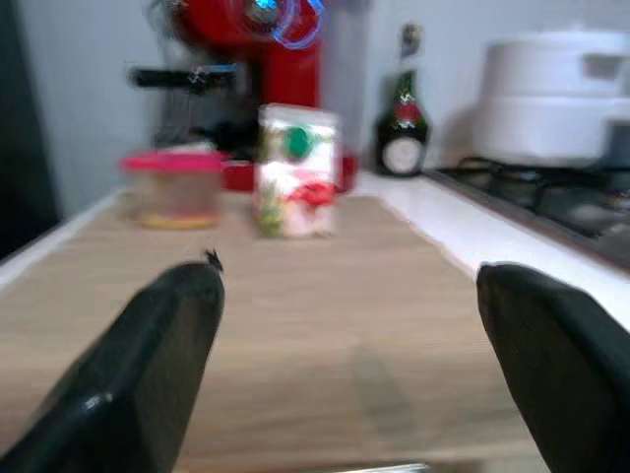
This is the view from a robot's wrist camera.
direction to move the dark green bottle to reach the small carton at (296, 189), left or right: left
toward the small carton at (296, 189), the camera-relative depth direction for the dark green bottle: closer
